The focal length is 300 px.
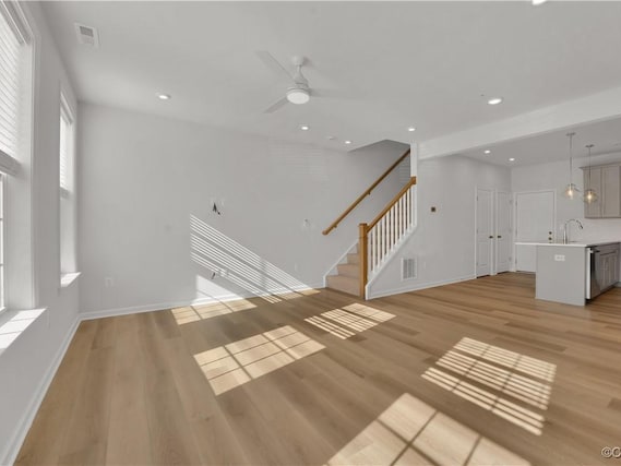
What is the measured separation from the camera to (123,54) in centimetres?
302

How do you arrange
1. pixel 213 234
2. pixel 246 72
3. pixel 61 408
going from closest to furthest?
1. pixel 61 408
2. pixel 246 72
3. pixel 213 234

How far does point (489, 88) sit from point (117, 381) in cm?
491

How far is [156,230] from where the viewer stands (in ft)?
15.3

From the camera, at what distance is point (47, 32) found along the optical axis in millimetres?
2659

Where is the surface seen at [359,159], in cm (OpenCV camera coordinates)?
(112, -165, 685)

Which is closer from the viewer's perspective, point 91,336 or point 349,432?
point 349,432

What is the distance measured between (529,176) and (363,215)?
483cm

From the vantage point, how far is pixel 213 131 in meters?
5.10

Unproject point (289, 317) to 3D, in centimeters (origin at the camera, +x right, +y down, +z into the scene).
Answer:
(-29, 118, 429)

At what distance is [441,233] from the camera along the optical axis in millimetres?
6378

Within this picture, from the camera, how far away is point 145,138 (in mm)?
4565

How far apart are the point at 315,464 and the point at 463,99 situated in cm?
428

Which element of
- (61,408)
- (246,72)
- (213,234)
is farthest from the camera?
(213,234)

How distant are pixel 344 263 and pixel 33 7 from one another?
567cm

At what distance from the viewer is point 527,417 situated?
1.97 metres

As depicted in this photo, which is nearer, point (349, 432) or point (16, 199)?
point (349, 432)

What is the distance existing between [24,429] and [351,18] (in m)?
3.65

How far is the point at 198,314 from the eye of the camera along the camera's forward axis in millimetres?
4446

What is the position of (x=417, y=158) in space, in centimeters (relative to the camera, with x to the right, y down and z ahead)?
(213, -147, 597)

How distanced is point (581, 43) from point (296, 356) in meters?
3.94

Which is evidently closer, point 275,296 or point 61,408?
point 61,408

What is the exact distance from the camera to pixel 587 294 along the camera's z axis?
470 cm
